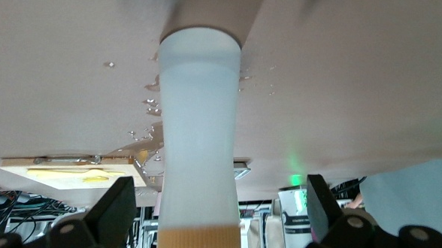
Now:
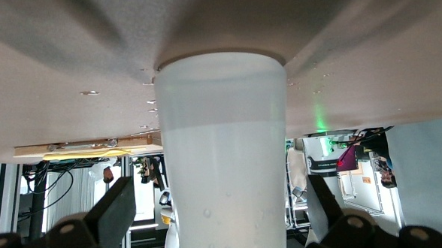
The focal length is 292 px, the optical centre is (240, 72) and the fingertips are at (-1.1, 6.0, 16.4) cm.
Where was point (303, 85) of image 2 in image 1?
[267, 89]
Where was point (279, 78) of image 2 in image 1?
[235, 60]
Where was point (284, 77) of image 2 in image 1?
[238, 60]
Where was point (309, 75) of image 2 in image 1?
[270, 73]
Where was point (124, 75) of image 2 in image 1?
[138, 45]
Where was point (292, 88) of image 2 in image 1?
[257, 93]
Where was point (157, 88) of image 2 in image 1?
[158, 61]
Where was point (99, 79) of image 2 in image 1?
[121, 47]
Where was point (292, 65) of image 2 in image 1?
[250, 52]
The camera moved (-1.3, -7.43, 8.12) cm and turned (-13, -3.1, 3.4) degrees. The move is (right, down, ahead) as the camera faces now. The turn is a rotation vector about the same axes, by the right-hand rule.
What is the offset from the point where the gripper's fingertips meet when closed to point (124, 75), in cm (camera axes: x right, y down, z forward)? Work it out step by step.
In image 1: (138, 45)
Lens distortion: small
Corrected for the turn = (138, 45) rotated by (13, 3.1, -3.4) degrees = (148, -17)
Disparity in y = -17 - 75 = -92 px
Pixels from centre = -17 - 72 = -89 px
Depth = (focal length · move down - pixels from centre · move ahead) / disparity = (292 · (-7.43) - (-89) · 8.12) / (-92) = (-2169.56 - (-722.68)) / (-92) = -1446.88 / (-92) = 15.7 cm
Right of the camera = (x - centre x) · depth / focal length = (124 - 240) · 15.7 / 292 = -6.2 cm
Down from the camera = (y - centre y) · depth / focal length = (75 - 72) · 15.7 / 292 = 0.2 cm
From the fingertips = (right, down, depth) - fingertips = (-6.2, 0.2, 15.7) - (-1.1, 6.0, 16.4) = (-5.1, -5.8, -0.7) cm
Would closing now pinch that exact spot? no
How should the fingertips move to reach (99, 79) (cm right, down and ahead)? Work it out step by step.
In image 1: (121, 47)
Lens distortion: small
Corrected for the turn = (121, 47) rotated by (13, 3.1, -3.4) degrees = (131, -14)
Disparity in y = -14 - 79 = -93 px
Pixels from centre = -14 - 72 = -86 px
Depth = (focal length · move down - pixels from centre · move ahead) / disparity = (292 · (-7.43) - (-86) · 8.12) / (-93) = (-2169.56 - (-698.32)) / (-93) = -1471.24 / (-93) = 15.8 cm
Right of the camera = (x - centre x) · depth / focal length = (99 - 240) · 15.8 / 292 = -7.6 cm
Down from the camera = (y - centre y) · depth / focal length = (79 - 72) · 15.8 / 292 = 0.4 cm
From the fingertips = (right, down, depth) - fingertips = (-7.6, 0.4, 15.8) - (-1.1, 6.0, 16.4) = (-6.5, -5.6, -0.6) cm
Would closing now pinch that exact spot? no
